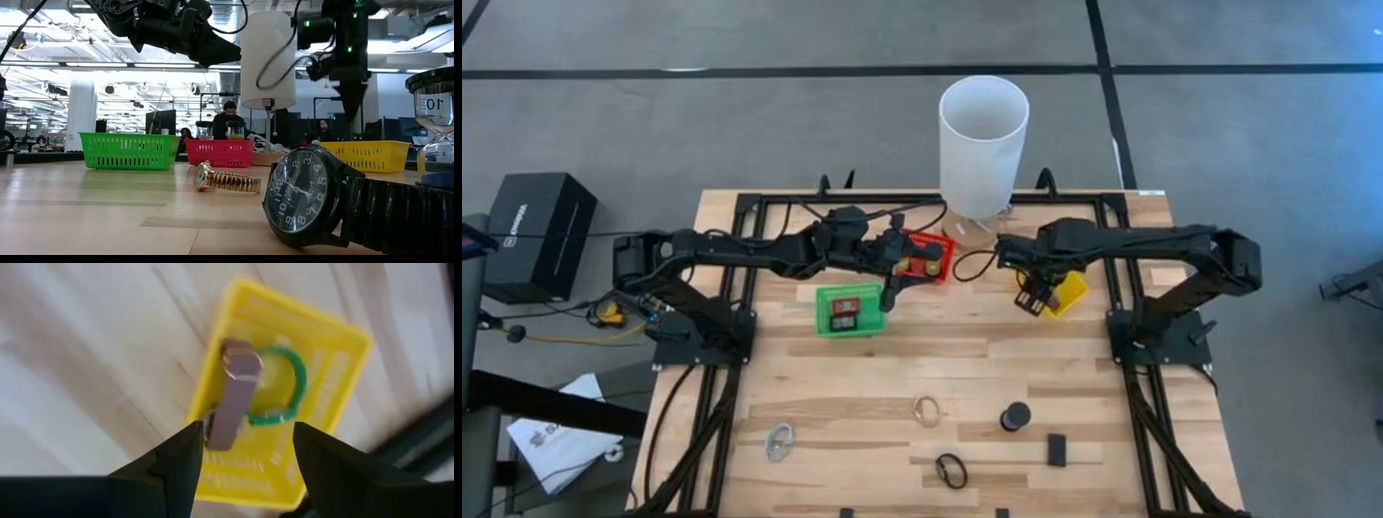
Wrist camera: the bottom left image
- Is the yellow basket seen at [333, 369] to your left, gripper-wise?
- no
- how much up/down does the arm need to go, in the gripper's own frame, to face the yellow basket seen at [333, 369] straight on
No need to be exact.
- Roughly 6 mm up.
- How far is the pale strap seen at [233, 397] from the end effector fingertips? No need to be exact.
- Approximately 63 mm.
